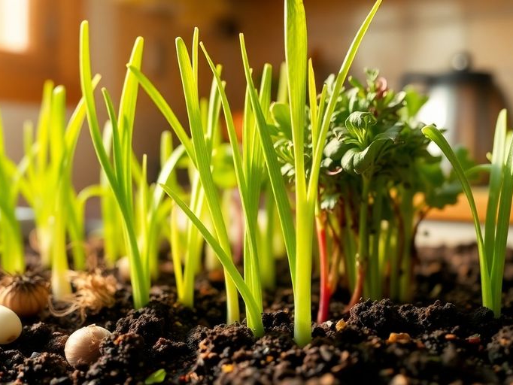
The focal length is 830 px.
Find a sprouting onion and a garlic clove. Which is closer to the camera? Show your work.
Sprouting onion: at (118, 157), depth ≈ 42.7 cm
Garlic clove: at (84, 345), depth ≈ 38.3 cm
Compare the depths: 38.3 < 42.7
Closer to the camera: garlic clove
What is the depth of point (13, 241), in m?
0.548
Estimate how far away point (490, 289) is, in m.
0.403
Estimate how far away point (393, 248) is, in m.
0.488
